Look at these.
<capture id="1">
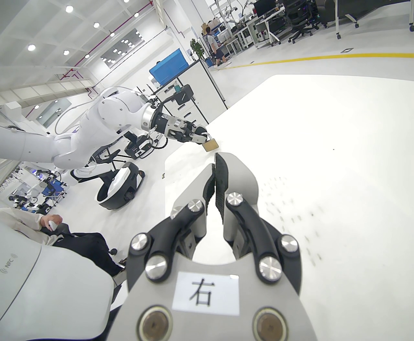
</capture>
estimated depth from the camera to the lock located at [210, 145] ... 0.49 m
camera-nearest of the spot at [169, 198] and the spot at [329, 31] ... the spot at [169, 198]
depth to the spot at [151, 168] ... 2.79 m
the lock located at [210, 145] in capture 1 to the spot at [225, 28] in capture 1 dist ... 6.41 m
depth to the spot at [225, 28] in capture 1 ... 5.10 m
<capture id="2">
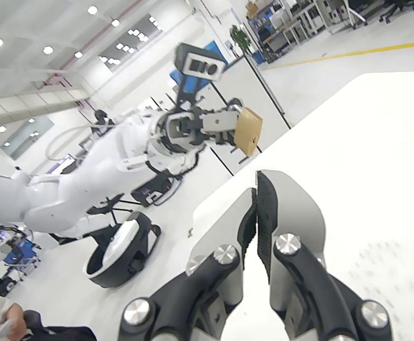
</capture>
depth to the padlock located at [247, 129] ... 0.27 m
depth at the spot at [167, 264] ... 2.20 m
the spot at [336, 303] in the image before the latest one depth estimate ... 0.14 m
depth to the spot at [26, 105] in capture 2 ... 6.07 m
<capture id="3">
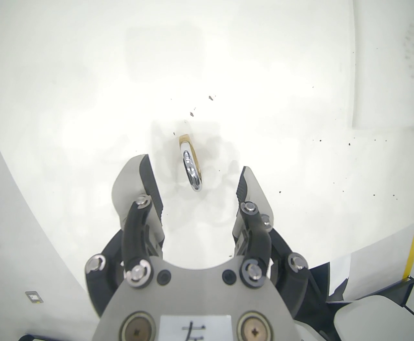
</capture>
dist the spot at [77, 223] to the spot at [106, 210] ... 0.04 m
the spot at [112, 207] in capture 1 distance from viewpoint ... 2.33 m
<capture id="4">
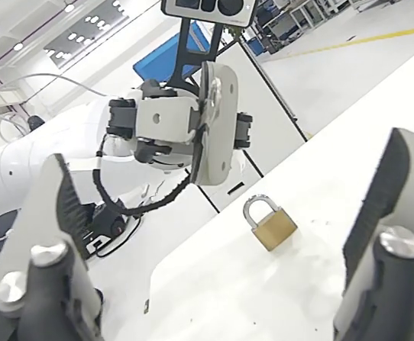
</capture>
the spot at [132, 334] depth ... 2.05 m
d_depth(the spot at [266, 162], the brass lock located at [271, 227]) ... 1.91 m
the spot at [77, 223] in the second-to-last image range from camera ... 0.17 m
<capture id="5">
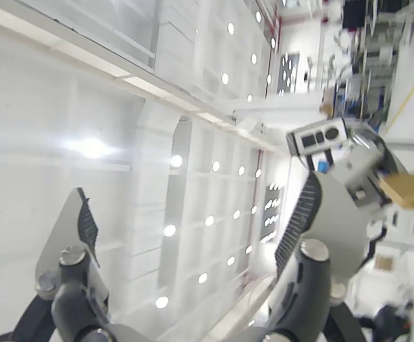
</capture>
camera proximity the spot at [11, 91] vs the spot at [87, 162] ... the spot at [11, 91]
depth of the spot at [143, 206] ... 5.50 m
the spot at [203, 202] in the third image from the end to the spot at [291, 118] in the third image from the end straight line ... 0.13 m
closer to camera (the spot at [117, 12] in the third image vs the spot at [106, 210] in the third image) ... the spot at [117, 12] in the third image
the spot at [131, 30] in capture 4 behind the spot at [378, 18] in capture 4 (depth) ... 1.92 m
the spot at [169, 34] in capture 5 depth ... 5.36 m
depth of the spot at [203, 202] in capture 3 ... 0.18 m
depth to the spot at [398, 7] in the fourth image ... 3.96 m
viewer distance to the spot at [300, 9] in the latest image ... 7.47 m
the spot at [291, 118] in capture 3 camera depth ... 0.16 m
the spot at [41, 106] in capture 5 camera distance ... 3.79 m
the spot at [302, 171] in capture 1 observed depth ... 0.27 m
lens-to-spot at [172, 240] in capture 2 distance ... 2.47 m
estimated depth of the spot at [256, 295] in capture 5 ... 7.85 m
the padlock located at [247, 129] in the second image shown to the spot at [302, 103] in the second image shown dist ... 3.05 m
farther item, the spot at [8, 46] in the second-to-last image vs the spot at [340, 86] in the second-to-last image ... the spot at [8, 46] in the second-to-last image
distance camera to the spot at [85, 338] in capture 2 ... 1.32 m
